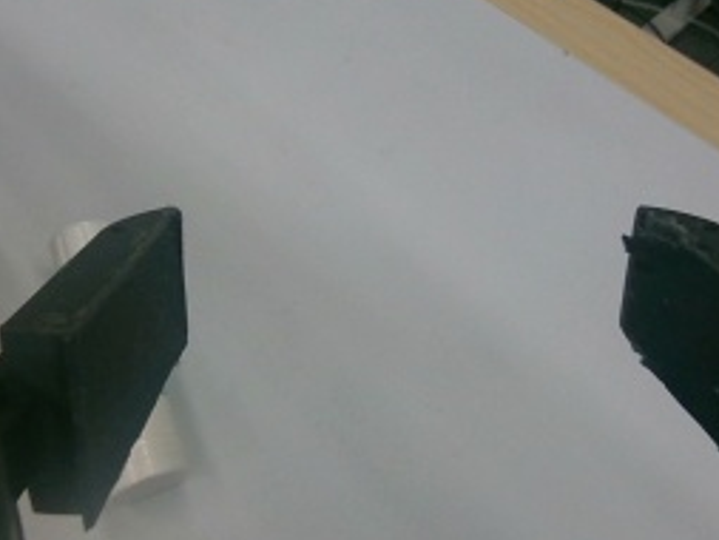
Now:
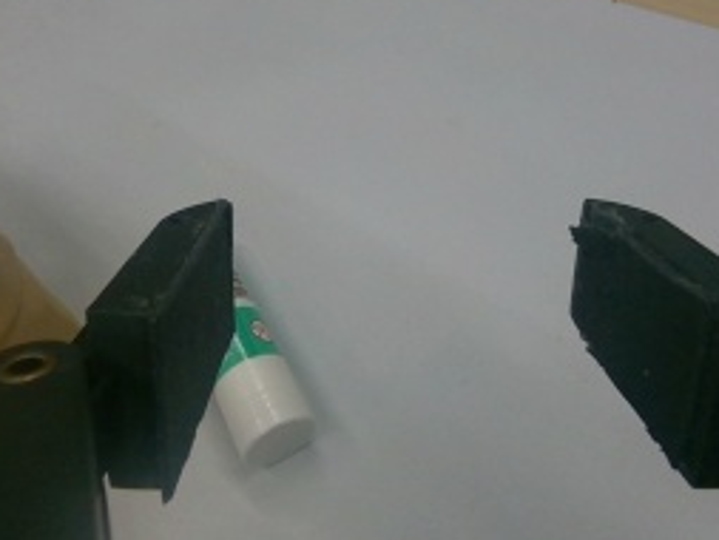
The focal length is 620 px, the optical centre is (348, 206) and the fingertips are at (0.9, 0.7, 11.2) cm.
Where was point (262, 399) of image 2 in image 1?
[140, 445]
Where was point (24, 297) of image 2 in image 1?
out of view
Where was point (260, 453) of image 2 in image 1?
[127, 497]
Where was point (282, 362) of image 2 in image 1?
[167, 402]
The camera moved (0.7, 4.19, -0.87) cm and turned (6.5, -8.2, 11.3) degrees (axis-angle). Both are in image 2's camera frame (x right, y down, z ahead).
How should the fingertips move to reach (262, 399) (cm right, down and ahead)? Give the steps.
Match in image 1: (140, 445)
Lens distortion: small
With the camera's turn undone = (140, 445) rotated by (-6.5, 8.2, -11.3) degrees = (284, 549)
Shift in y = 549 - 399 = 150 px
Pixels from centre = 549 - 206 = 343 px
Depth = (focal length * move down - pixels from centre * move ahead) / shift = (620 * 4.19 - 343 * (-0.87)) / 150 = (2597.8 - (-298.41)) / 150 = 2896.21 / 150 = 19.3 cm
Right of the camera = (x - centre x) * depth / focal length = (262 - 348) * 19.3 / 620 = -2.7 cm
Down from the camera = (y - centre y) * depth / focal length = (399 - 206) * 19.3 / 620 = 6.0 cm
Offset = (right, down, depth) - fingertips = (-2.7, 6.0, 19.3) - (0.9, 0.7, 11.2) = (-3.6, 5.3, 8.1) cm
Is that point where the fingertips would close? no
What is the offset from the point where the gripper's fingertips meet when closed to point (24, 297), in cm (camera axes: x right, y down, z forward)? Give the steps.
Match in image 1: out of view, so can't triangulate
Depth ~ 18.6 cm
Right of the camera = (x - centre x) * depth / focal length = (24 - 348) * 18.6 / 620 = -9.7 cm
Down from the camera = (y - centre y) * depth / focal length = (297 - 206) * 18.6 / 620 = 2.7 cm
Offset = (right, down, depth) - fingertips = (-9.7, 2.7, 18.6) - (0.9, 0.7, 11.2) = (-10.6, 2.0, 7.4) cm
Is that point where the fingertips would close? no
